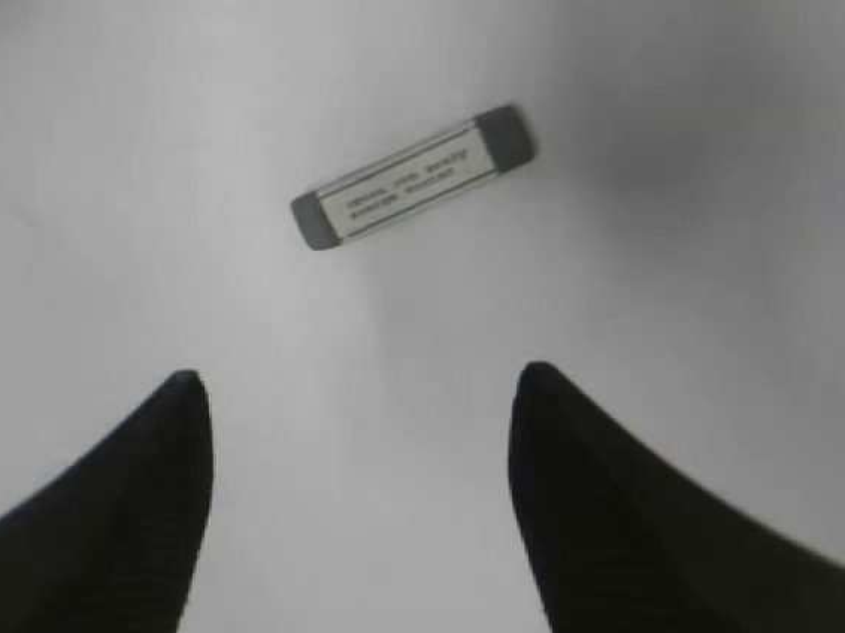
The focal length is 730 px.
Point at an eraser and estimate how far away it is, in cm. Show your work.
Position in the image: (415, 178)
Edge pixels: (299, 227), (527, 128)
Size in the image = sqrt((527 - 299)^2 + (227 - 128)^2) = 249 px
Physical size: about 6.3 cm
Depth = focal length * physical size / size in the image = 730 * 6.3 / 249 = 18.5 cm
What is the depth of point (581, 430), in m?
0.10
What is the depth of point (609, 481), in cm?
8.4
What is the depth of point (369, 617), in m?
0.23
